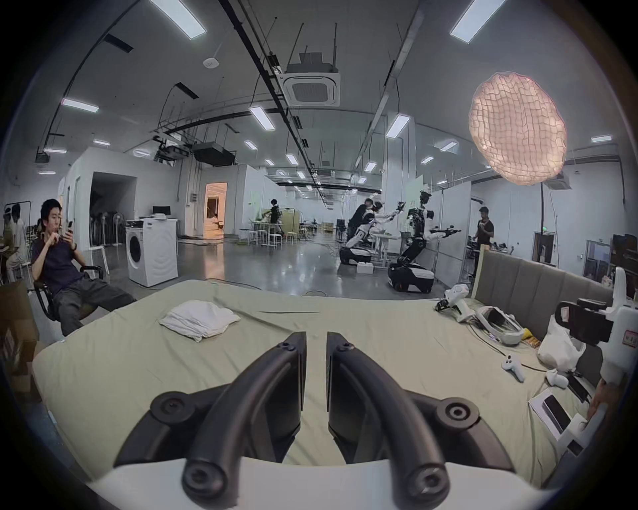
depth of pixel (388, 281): 3.1 metres.
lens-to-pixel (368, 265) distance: 3.5 metres.
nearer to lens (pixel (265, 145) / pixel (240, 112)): Pixel (240, 112).
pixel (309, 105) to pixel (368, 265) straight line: 3.4 metres.
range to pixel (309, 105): 2.9 metres.
